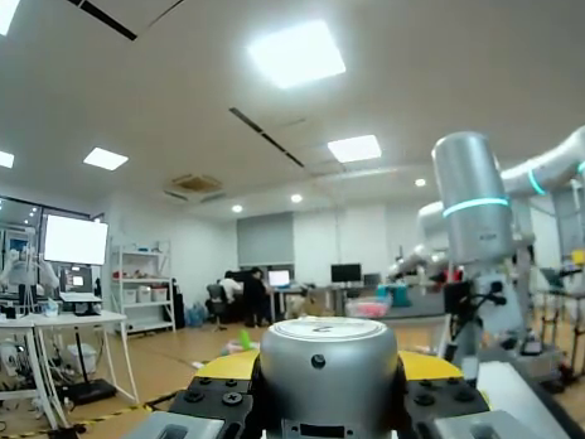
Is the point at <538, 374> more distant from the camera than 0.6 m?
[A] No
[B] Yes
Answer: [B] Yes
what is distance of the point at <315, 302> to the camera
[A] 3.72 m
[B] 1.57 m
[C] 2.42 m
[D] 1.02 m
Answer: [A] 3.72 m
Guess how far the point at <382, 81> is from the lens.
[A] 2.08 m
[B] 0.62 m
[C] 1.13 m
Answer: [A] 2.08 m
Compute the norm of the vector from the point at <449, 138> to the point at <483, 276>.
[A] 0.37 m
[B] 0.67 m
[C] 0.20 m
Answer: [C] 0.20 m
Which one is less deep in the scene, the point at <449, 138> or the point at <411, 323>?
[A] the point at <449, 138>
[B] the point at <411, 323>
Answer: [A] the point at <449, 138>
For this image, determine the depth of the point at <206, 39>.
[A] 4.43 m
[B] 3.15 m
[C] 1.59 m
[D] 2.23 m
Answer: [C] 1.59 m
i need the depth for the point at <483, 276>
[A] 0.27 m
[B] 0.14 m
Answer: [A] 0.27 m
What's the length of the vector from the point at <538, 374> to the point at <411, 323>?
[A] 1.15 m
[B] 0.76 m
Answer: [A] 1.15 m
